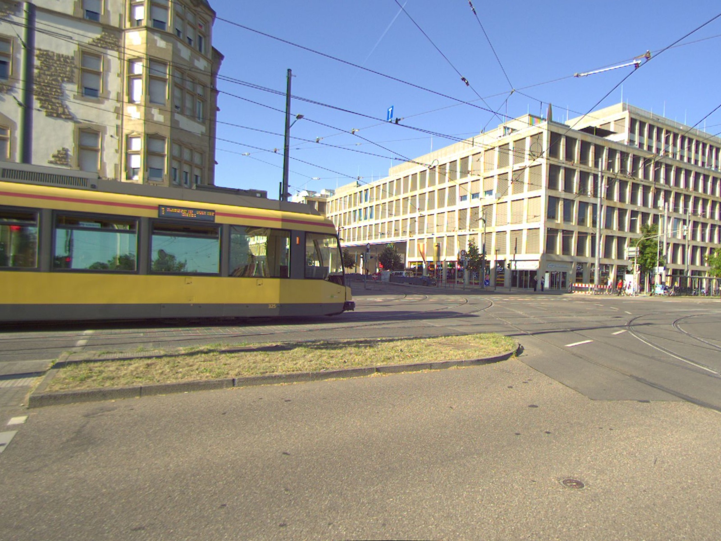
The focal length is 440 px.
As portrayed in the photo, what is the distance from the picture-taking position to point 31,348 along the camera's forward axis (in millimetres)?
7740

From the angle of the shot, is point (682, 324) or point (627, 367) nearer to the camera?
point (627, 367)

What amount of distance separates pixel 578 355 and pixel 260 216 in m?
8.22

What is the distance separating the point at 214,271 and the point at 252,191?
7.53 ft

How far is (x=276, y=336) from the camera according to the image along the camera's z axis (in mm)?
9566

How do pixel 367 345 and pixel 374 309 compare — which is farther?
pixel 374 309

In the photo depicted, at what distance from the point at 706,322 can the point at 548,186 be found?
3990 centimetres

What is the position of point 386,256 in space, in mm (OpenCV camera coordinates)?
(4254, -2144, 70845)

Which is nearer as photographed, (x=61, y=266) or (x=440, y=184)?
(x=61, y=266)

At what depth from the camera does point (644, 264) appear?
5039 cm

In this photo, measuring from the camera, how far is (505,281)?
56619mm

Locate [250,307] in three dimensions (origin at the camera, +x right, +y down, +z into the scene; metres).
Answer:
(-2.82, 0.91, 11.73)

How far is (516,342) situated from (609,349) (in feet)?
6.15

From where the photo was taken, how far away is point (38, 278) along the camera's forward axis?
979cm

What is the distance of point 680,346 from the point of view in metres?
9.25

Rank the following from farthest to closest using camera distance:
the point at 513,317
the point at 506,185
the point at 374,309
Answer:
the point at 506,185
the point at 374,309
the point at 513,317

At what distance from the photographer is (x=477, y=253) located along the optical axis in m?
54.3

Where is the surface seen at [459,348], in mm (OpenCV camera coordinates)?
(1791, 1360, 7894)

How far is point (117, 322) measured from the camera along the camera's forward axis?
11083 millimetres

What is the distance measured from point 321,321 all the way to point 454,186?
5802 centimetres

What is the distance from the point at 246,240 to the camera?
11.7 metres

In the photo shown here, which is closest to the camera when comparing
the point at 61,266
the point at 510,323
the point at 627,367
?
the point at 627,367

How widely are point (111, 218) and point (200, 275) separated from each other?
7.23 feet
